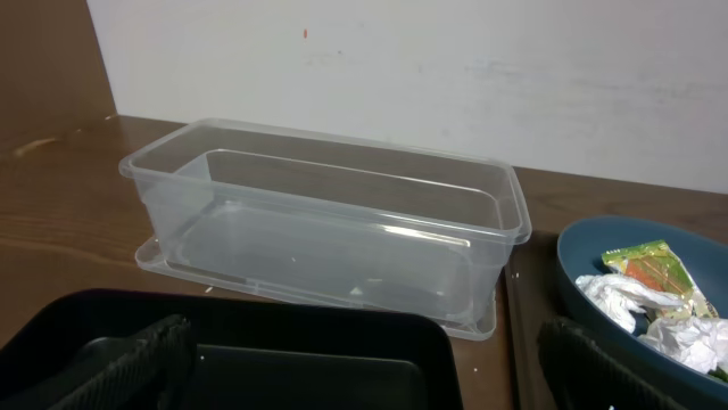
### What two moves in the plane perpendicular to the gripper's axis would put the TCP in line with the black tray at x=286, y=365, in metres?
left: 0.06 metres, then down: 0.15 metres

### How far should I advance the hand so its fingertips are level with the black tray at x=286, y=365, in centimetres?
12 centimetres

